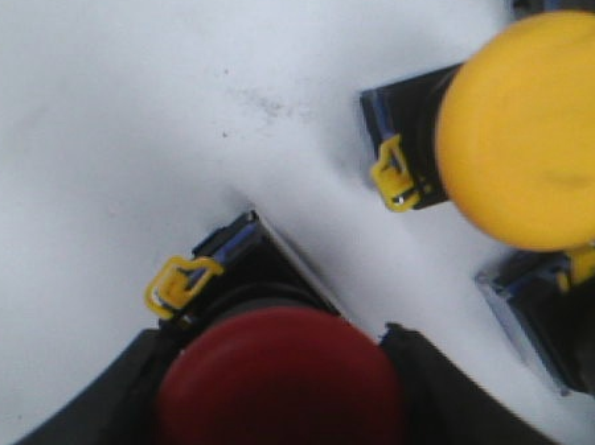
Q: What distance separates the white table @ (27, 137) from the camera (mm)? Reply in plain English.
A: The depth at the white table @ (27, 137) is 170 mm.
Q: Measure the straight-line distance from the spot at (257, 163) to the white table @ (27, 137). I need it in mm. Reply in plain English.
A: As the crow flies, the spot at (257, 163) to the white table @ (27, 137) is 61 mm.
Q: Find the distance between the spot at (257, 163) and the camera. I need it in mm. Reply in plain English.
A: Judging by eye, the spot at (257, 163) is 177 mm from the camera.
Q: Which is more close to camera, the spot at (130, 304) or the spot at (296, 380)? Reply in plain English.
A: Of the spot at (296, 380) and the spot at (130, 304), the one nearer the lens is the spot at (296, 380).
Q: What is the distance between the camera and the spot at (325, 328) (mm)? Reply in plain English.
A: Seen from the camera, the spot at (325, 328) lies at a depth of 100 mm.
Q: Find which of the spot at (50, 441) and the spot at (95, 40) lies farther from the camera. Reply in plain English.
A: Ranking the spot at (50, 441) and the spot at (95, 40) by depth, the farther comes out as the spot at (95, 40).
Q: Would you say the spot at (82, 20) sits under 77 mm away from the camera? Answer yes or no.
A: no
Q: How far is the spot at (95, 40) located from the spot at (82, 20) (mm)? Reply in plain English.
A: The distance of the spot at (95, 40) from the spot at (82, 20) is about 6 mm.
